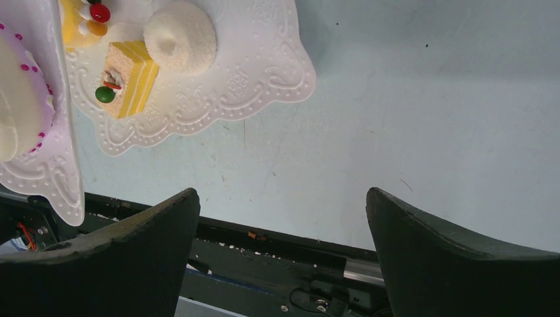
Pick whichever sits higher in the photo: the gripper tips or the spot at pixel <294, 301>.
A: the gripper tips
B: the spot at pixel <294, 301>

A: the gripper tips

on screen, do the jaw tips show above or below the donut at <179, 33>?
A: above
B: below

B: below

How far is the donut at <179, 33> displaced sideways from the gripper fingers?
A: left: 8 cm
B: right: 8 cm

A: left: 8 cm

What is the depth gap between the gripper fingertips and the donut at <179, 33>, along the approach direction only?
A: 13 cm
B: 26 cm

A: 13 cm

